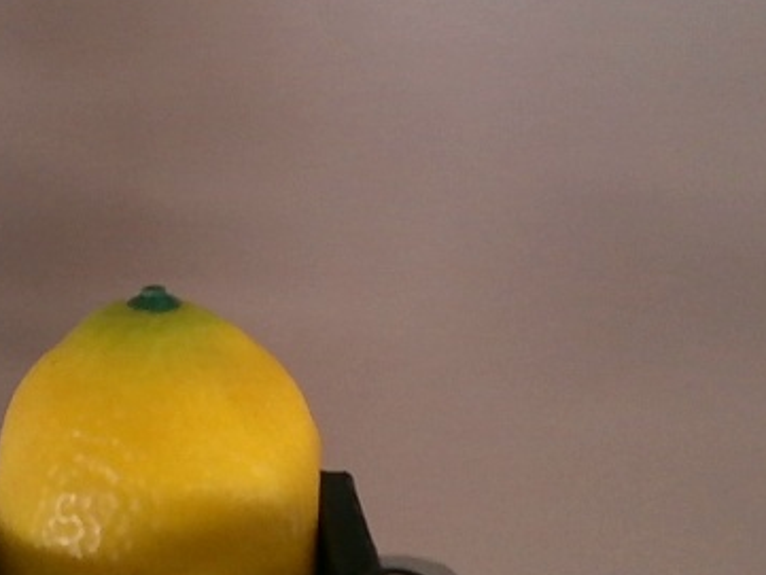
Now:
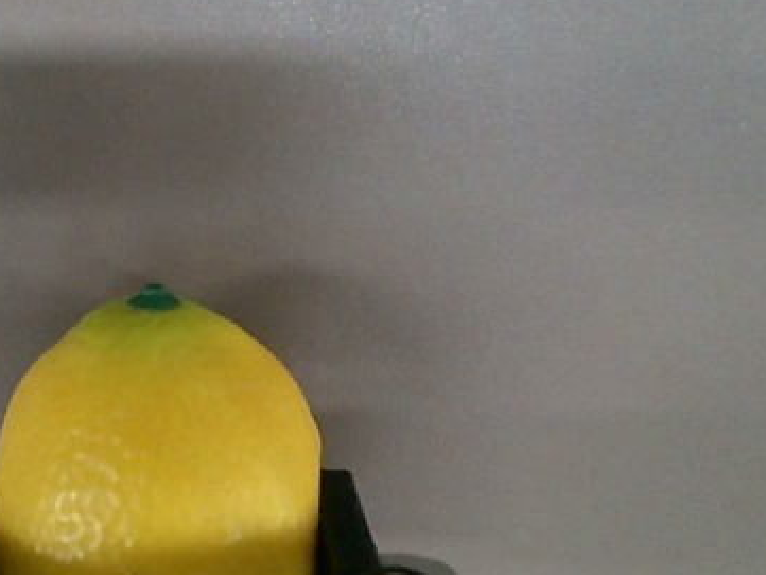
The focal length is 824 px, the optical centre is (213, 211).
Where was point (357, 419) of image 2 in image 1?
[680, 276]
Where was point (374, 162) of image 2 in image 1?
[711, 152]
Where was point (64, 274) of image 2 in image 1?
[550, 199]
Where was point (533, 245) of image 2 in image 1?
out of view
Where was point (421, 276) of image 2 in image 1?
[724, 208]
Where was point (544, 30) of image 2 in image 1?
out of view
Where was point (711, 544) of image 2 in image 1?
out of view
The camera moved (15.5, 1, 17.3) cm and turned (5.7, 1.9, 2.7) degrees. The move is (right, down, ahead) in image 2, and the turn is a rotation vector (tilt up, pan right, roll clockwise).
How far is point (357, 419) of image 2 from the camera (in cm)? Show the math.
Same point in image 1: (680, 276)
Lens distortion: small
Without the rotation = (680, 276) rotated by (-5.7, -1.9, -2.7) degrees = (654, 336)
Parallax in x = 654 - 357 = 297 px
Pixels from centre = 654 - 213 = 441 px
Depth = (focal length · move right - pixels from centre · move ahead) / parallax = (824 · 15.5 - 441 · 17.3) / 297 = (12772 - 7629.3) / 297 = 5142.7 / 297 = 17.3 cm
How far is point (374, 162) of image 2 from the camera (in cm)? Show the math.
Same point in image 1: (711, 152)
Lens distortion: small
Without the rotation = (711, 152) rotated by (-5.7, -1.9, -2.7) degrees = (671, 212)
Parallax in x = 671 - 374 = 297 px
Pixels from centre = 671 - 213 = 458 px
Depth = (focal length · move right - pixels from centre · move ahead) / parallax = (824 · 15.5 - 458 · 17.3) / 297 = (12772 - 7923.4) / 297 = 4848.6 / 297 = 16.3 cm
